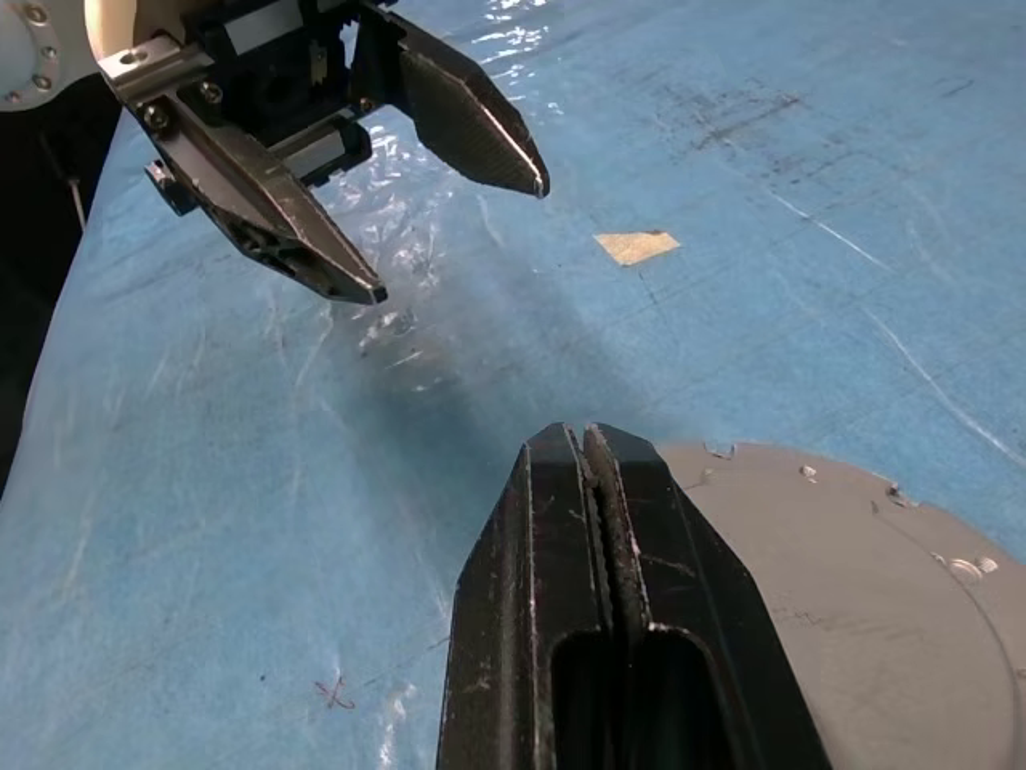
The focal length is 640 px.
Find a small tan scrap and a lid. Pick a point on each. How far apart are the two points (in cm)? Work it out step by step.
Small tan scrap: at (637, 247), depth ≈ 25.3 cm
Lid: at (866, 592), depth ≈ 10.9 cm
Difference across the image ≈ 9.2 cm
Depth difference = 25.3 - 10.9 = 14.4 cm
Total distance = √(difference across the image² + depth difference²) = √(9.2² + 14.4²) = 17.1 cm
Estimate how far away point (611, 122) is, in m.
0.333
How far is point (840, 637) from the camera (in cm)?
10.3
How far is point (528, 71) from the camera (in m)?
0.409
